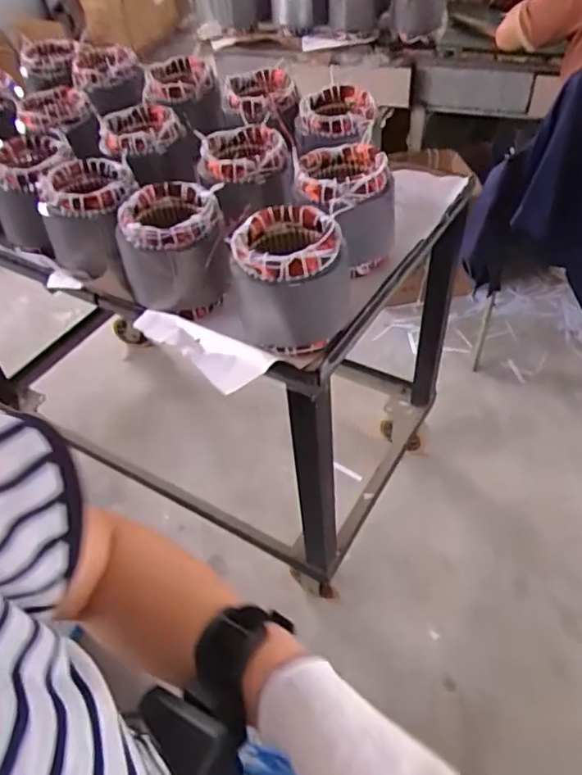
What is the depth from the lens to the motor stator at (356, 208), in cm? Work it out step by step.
Edge pixels: (353, 143), (353, 277)
True size across the view: about 21.3 cm
Size in pixels = 277 - 143 = 134 px
Focal length: about 590 px
Distance = focal length * true size / size in pixels = 590 * 21.3 / 134 = 93.8 cm
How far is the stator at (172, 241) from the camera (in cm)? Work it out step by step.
Edge pixels: (182, 181), (182, 316)
True size across the view: about 20.2 cm
Size in pixels = 316 - 181 = 135 px
Distance = focal length * true size / size in pixels = 590 * 20.2 / 135 = 88.3 cm
